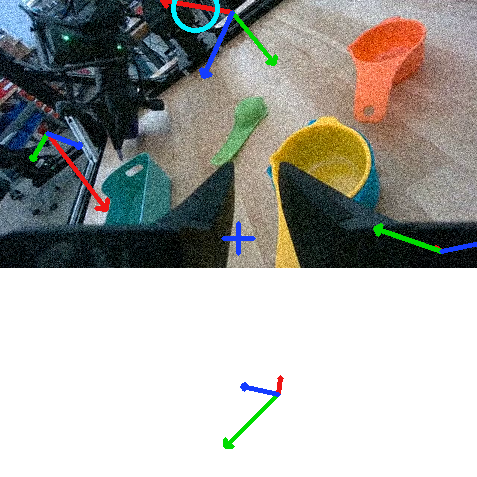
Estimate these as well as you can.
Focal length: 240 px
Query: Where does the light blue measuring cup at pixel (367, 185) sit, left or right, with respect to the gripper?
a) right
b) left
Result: a
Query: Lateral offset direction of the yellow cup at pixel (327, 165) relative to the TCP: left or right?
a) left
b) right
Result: b
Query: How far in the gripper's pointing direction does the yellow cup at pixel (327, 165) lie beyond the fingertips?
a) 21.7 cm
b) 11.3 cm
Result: b
